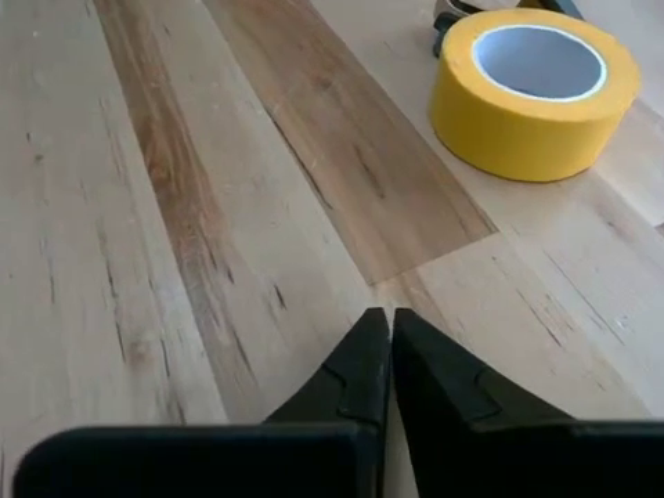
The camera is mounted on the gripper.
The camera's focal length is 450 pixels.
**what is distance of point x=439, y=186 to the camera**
about 14.1 cm

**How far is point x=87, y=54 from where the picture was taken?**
about 18.2 cm

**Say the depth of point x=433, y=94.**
about 15.5 cm

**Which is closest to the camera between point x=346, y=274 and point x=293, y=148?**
point x=346, y=274

